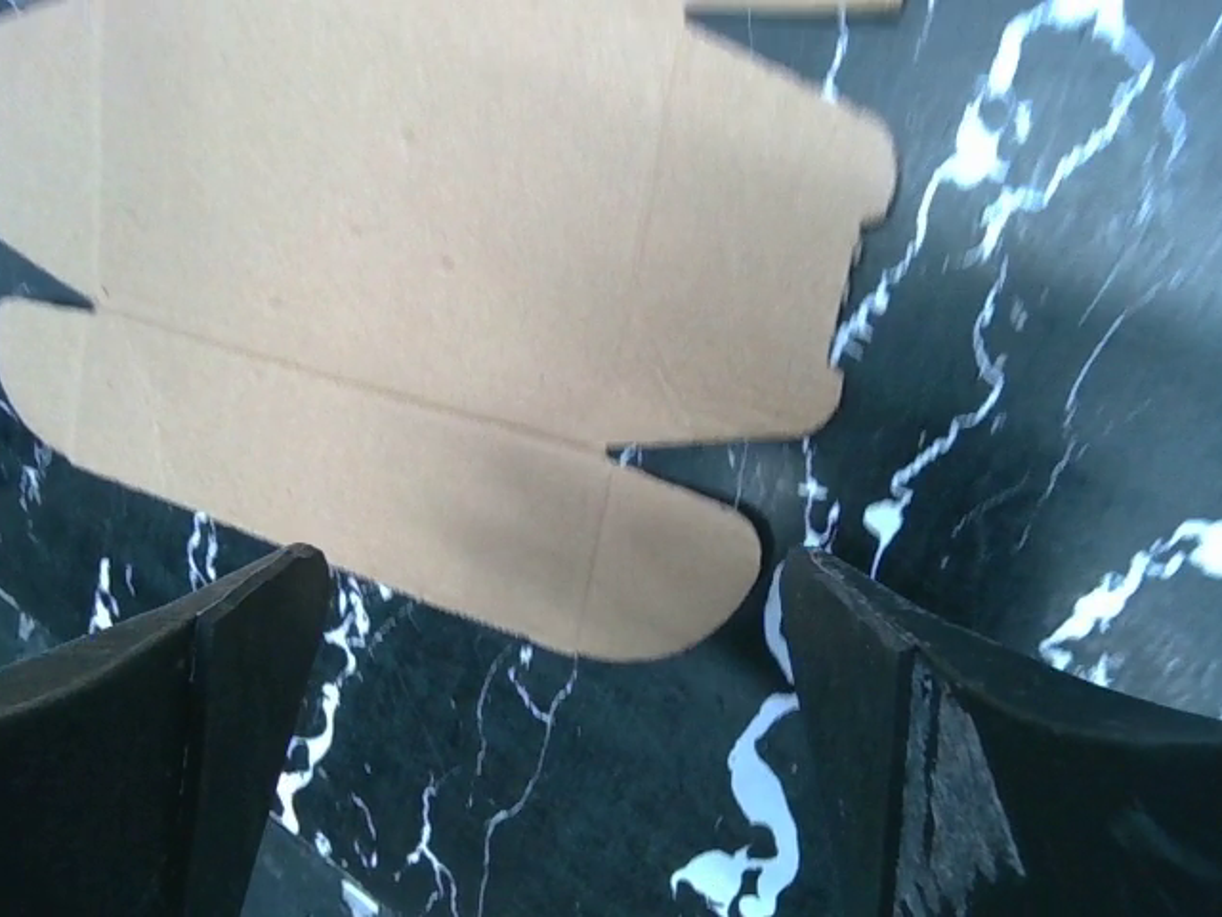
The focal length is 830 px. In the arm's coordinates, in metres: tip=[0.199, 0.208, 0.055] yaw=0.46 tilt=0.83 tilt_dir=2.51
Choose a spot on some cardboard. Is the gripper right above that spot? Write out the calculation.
Cardboard: pixel (451, 234)
Where the gripper would land: (637, 518)
Error right in the picture ≈ -0.046 m
Error up in the picture ≈ 0.064 m
Picture right, in the arm's axes = (cos(yaw), sin(yaw)) = (cos(0.46), sin(0.46)) = (0.896, 0.444)
Picture up, in the arm's axes = (-sin(yaw), cos(yaw)) = (-0.444, 0.896)
Move = error right · picture right + error up · picture up = -0.046 · (0.896, 0.444) + 0.064 · (-0.444, 0.896) = (-0.070, 0.037) m
Target = tip + move = (0.199, 0.208) + (-0.070, 0.037) = (0.129, 0.245) m
Distance to move = √((-0.070)² + 0.037²) = 0.079 m
Lined up (within 0.02 m)? 0.079 ≥ 0.02, so no
